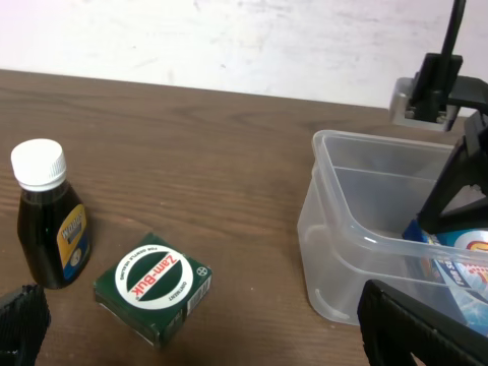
1. Checking: how far is the white cap from my camera right now, in mm? A rough figure will do. Answer in a sentence.
The range from the camera to the white cap is 201 millimeters.
2. What lateral offset do the fingertips have to make up to be aligned with the white cap, in mm? A rough figure will do. Answer in a sentence.
The off-center distance of the white cap from the gripper centerline is 97 millimeters left.
3. Check whether the bottle lies right of the TCP.
no
4. In a straight line, how far is the green Zam-Buk box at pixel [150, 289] from the fingertips, in mm? A rough figure will do. Answer in a sentence.
The gap from the gripper tips to the green Zam-Buk box is around 144 millimeters.
5. Is the gripper currently to the right of the container at pixel [374, 172], so that it must move left?
no
